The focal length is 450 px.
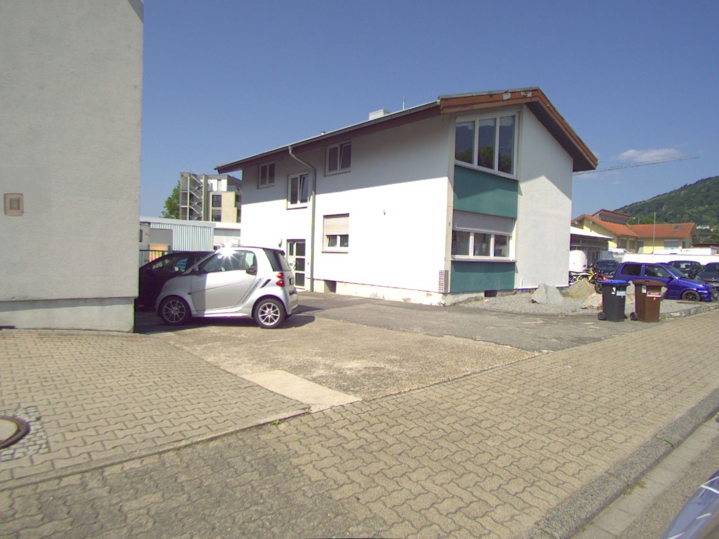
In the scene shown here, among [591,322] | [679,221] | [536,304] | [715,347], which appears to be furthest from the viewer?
[679,221]

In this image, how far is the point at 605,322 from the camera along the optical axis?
9.74 m

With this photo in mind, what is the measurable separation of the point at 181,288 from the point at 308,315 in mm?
2945

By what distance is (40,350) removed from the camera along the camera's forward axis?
17.4ft

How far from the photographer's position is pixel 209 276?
8.60 m

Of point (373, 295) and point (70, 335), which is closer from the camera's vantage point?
point (70, 335)

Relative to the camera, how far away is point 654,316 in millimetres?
10201

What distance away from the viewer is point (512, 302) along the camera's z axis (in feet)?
43.0

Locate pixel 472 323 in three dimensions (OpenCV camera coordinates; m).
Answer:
(2.34, 1.07, 9.33)

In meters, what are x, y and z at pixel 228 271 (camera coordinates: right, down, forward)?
(-2.54, 0.04, 8.60)

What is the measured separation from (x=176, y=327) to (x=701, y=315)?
1262 cm

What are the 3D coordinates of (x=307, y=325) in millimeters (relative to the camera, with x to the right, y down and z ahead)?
(-1027, 1061, 8813)

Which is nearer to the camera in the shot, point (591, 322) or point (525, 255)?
point (591, 322)

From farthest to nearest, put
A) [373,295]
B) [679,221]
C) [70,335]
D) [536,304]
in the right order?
[679,221], [373,295], [536,304], [70,335]

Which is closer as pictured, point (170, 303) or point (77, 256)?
point (77, 256)

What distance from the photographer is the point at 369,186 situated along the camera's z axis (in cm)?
1521

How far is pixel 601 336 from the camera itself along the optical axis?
7781mm

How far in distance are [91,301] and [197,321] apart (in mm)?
2271

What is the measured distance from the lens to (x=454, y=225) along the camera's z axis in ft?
43.0

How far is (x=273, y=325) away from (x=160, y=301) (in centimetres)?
228

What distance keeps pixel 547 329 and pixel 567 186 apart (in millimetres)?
11146

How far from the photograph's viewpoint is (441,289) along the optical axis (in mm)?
12876

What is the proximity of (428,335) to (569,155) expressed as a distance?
13223 mm
